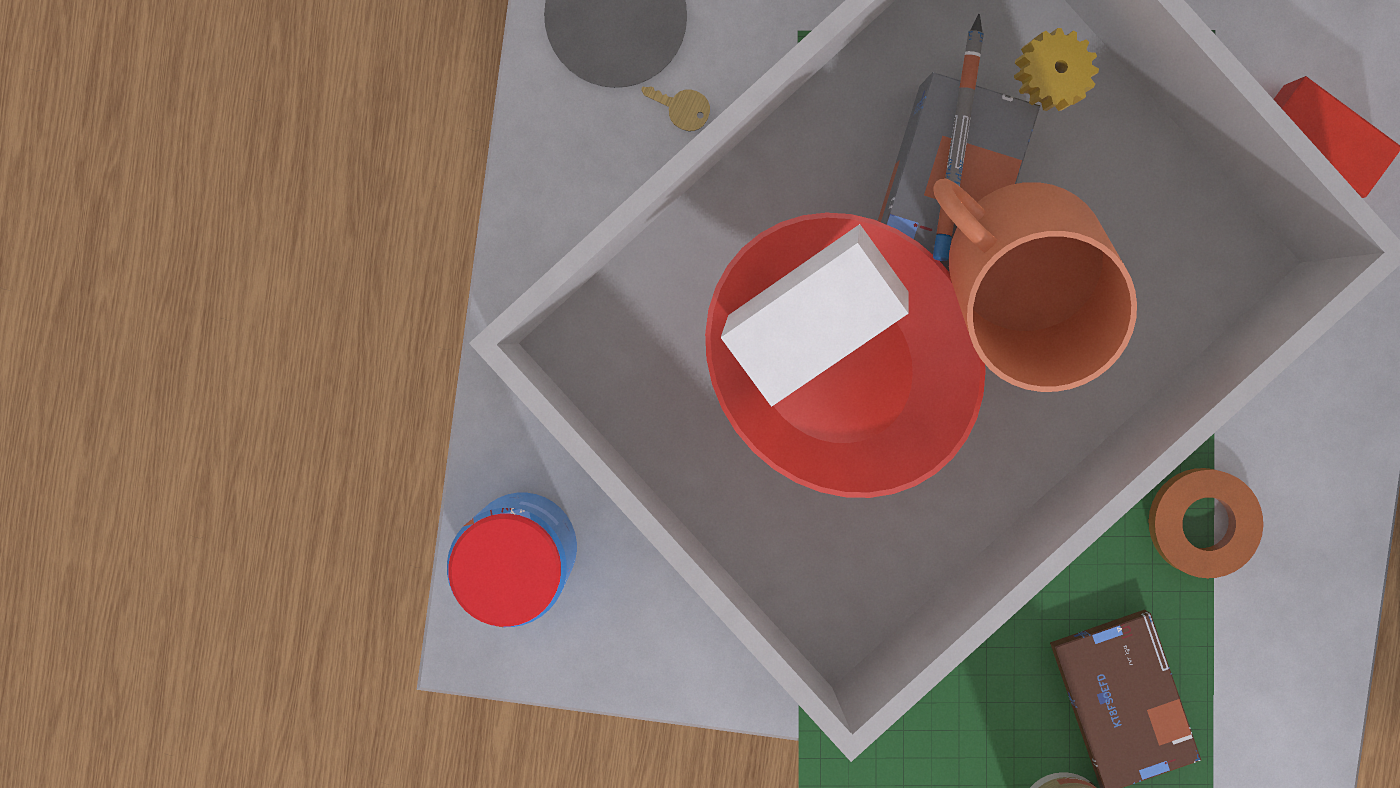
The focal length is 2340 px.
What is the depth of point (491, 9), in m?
2.015
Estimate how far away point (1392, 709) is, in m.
2.036
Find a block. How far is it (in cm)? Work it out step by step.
Location: (815, 315)
Endpoints: (742, 366), (889, 265)
Apparent span = √((889 - 742)² + (366 - 265)²) = 178 px
True span ≈ 9.4 cm
Distance = focal length × true span / apparent span = 2340 × 9.4 / 178 = 123.6 cm
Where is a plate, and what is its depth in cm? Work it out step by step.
Location: (868, 394)
Endpoints: (788, 220), (894, 493)
Apparent span = √((894 - 788)² + (493 - 220)²) = 293 px
True span ≈ 16.3 cm
Distance = focal length × true span / apparent span = 2340 × 16.3 / 293 = 130.2 cm
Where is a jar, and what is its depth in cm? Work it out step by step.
Location: (512, 560)
Endpoints: (458, 532), (564, 585)
Apparent span = √((564 - 458)² + (585 - 532)²) = 119 px
True span ≈ 6.3 cm
Distance = focal length × true span / apparent span = 2340 × 6.3 / 119 = 123.9 cm
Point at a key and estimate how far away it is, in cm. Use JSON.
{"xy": [683, 107], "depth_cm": 139.4}
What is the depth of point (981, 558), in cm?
138.4
